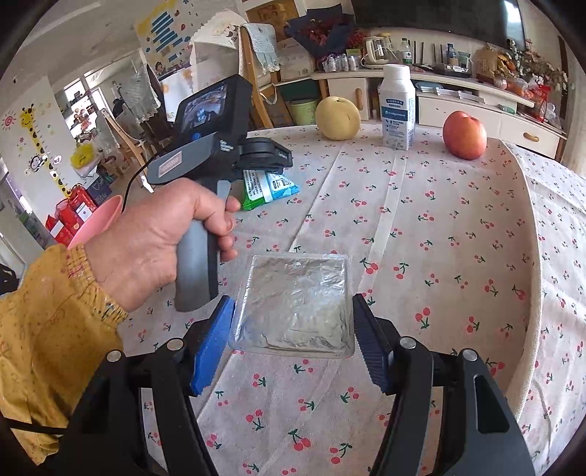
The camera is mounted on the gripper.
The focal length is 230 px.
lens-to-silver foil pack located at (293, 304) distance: 115 millimeters
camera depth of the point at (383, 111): 277 millimeters
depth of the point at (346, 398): 123 millimeters
